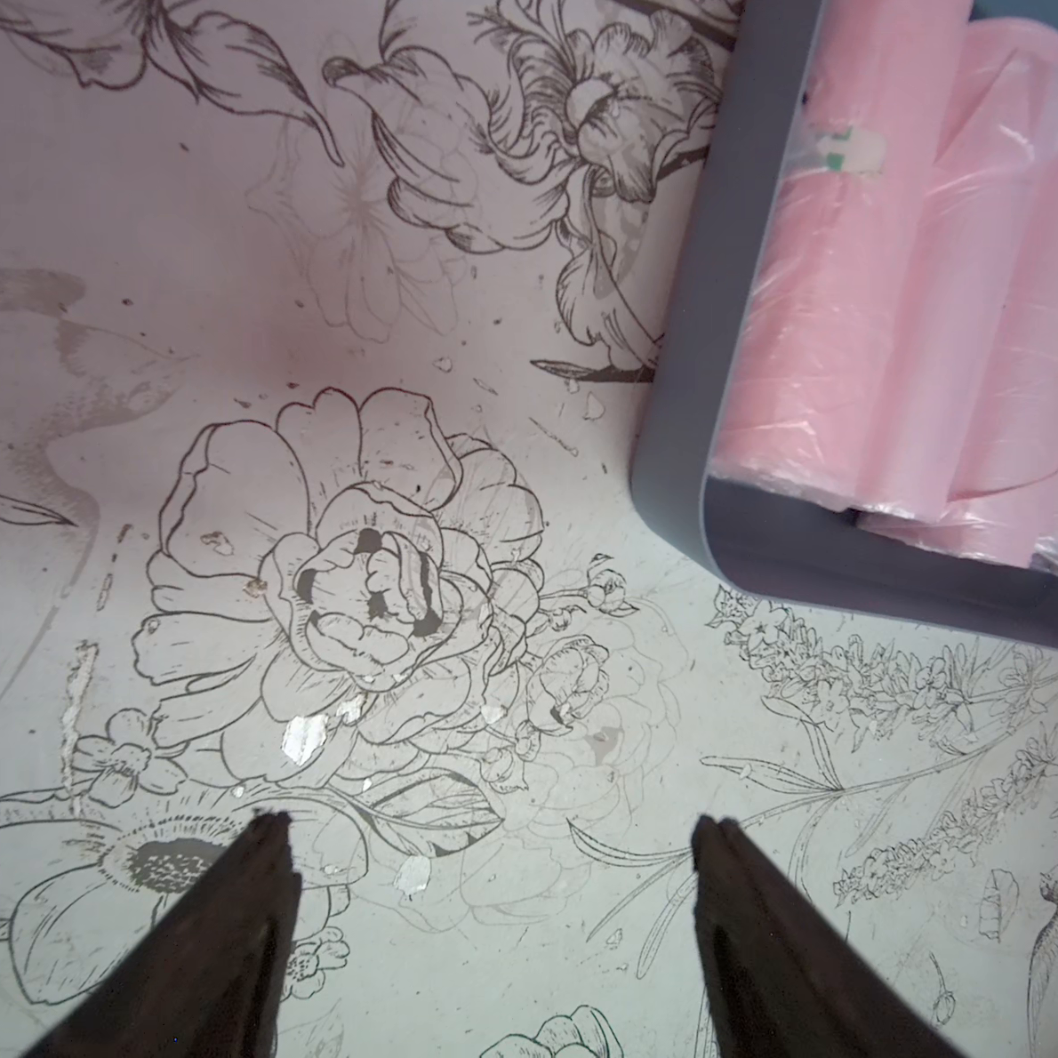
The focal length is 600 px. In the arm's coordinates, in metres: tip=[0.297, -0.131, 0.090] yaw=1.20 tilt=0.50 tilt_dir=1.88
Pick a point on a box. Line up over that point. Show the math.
Box: at (681, 362)
Spot straight below the gripper: (388, 660)
Offset right in the image ≈ 0.079 m
Offset up in the image ≈ 0.077 m
Image right, in the arm's axes = (cos(yaw), sin(yaw)) = (cos(1.20), sin(1.20)) = (0.362, 0.932)
Image up, in the arm's axes = (-sin(yaw), cos(yaw)) = (-0.932, 0.362)
Move = offset right · image right + offset up · image up = 0.079 · (0.362, 0.932) + 0.077 · (-0.932, 0.362) = (-0.043, 0.102) m
New position = tip + move = (0.297, -0.131) + (-0.043, 0.102) = (0.254, -0.029) m
Length of the move = √((-0.043)² + 0.102²) = 0.111 m
Lined up before the move (within 0.02 m)? 0.111 ≥ 0.02, so no
